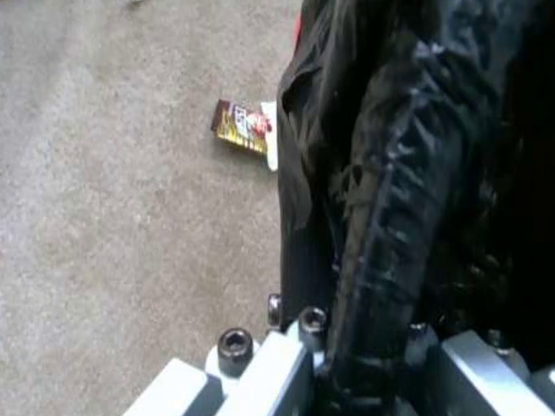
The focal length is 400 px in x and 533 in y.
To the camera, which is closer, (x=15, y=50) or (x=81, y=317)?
(x=81, y=317)

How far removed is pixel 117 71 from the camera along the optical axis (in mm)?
592

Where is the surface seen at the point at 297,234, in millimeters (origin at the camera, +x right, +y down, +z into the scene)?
(6, 6, 124)

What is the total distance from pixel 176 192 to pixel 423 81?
480 millimetres

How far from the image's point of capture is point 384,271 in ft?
0.252

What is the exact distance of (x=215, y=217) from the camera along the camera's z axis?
0.521m

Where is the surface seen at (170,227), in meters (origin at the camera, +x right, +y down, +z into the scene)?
(-0.134, 0.018, 0.504)

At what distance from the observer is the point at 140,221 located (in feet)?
1.643

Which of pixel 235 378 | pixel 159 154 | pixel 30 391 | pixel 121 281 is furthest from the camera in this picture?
pixel 159 154

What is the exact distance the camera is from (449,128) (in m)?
0.074

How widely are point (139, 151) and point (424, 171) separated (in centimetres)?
51.6

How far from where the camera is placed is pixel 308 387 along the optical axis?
9.0 cm

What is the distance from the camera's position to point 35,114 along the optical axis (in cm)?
53.8

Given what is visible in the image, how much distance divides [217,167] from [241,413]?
49.0cm

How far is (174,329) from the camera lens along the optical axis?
0.452m

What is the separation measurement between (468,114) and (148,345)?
0.425 m

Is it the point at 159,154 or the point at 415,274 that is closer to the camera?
the point at 415,274

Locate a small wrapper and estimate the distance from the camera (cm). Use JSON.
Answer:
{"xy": [243, 126], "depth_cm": 56.3}
